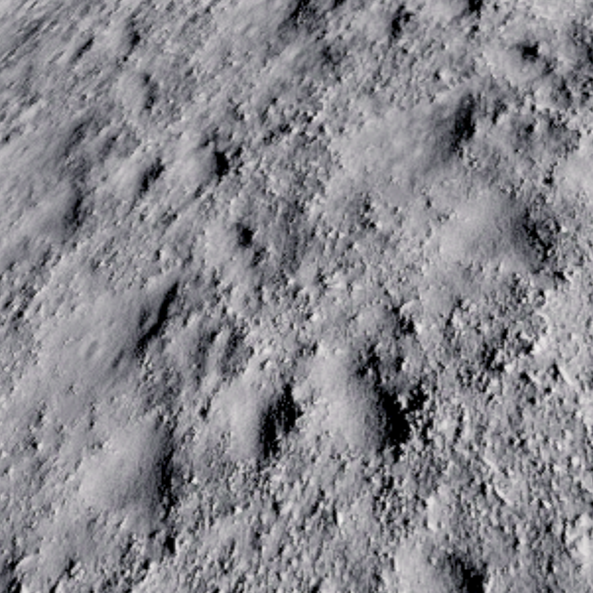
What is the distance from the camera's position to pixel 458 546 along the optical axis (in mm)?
4951

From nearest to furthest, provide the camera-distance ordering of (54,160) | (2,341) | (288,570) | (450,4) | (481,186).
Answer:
(288,570) < (481,186) < (2,341) < (450,4) < (54,160)

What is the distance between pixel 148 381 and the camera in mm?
6627

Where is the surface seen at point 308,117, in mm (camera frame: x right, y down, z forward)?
(159, -2392, 8042)

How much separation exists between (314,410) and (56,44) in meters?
9.21

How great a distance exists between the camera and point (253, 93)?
8.68 m

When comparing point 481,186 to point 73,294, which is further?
point 73,294

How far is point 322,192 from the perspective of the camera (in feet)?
23.8

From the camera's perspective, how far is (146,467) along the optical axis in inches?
241

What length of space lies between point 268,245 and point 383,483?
290 centimetres

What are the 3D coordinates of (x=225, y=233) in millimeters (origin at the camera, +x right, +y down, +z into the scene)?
(-832, -786, 7415)

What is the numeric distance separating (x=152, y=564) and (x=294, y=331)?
2327 mm

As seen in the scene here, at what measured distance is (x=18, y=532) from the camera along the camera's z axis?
6.20 meters

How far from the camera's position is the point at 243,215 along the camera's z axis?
748cm

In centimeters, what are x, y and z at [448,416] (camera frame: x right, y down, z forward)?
(127, 96, 546)

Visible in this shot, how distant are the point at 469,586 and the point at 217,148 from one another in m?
5.81

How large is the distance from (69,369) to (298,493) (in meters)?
3.04

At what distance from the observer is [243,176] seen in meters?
7.85

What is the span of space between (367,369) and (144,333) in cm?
254

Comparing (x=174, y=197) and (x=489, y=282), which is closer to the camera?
(x=489, y=282)

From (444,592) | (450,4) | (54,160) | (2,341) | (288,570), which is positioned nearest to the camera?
(444,592)

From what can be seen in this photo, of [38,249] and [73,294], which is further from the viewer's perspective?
[38,249]

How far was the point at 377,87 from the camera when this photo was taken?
791 centimetres
